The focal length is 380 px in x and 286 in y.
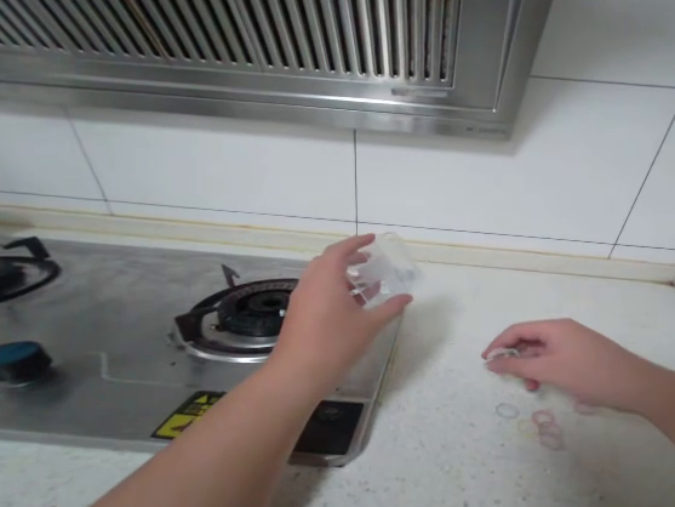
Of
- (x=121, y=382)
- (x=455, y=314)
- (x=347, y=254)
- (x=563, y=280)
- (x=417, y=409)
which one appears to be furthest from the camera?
(x=563, y=280)

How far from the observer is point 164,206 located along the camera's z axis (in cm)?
79.7

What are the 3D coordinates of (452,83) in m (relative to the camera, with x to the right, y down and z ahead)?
(0.144, -0.280, 0.472)

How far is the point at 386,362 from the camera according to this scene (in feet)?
1.318

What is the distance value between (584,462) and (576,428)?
0.126 feet

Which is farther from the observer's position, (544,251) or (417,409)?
(544,251)

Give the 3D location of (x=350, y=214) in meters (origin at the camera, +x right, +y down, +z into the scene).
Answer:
(0.027, -0.088, 0.687)

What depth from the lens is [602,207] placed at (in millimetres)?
539

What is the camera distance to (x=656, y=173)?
1.589 ft

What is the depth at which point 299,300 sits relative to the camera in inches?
11.53

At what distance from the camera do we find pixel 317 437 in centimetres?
30.5

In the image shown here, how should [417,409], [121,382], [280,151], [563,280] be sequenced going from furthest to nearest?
[280,151], [563,280], [121,382], [417,409]

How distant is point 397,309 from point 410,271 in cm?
29.5

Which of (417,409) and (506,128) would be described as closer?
(417,409)

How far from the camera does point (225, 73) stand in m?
0.574

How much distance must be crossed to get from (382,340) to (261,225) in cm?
41.1

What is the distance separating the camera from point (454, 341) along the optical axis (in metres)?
0.427

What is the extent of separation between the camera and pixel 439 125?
0.536 metres

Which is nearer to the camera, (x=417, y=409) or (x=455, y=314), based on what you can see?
(x=417, y=409)

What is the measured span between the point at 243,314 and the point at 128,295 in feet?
0.622

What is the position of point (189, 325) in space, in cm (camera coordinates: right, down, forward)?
(-14.8, 10.1, 44.4)

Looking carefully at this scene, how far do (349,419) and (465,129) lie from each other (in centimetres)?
49.1

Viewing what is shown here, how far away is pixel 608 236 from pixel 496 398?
44.6cm
